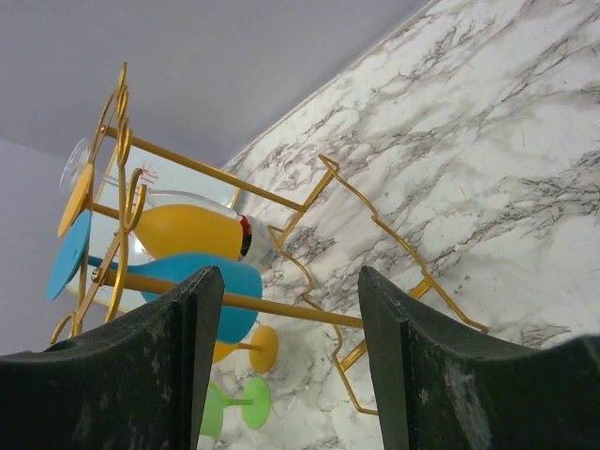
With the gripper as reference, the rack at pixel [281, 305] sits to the left.
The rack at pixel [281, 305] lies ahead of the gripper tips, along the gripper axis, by 6.6 cm.
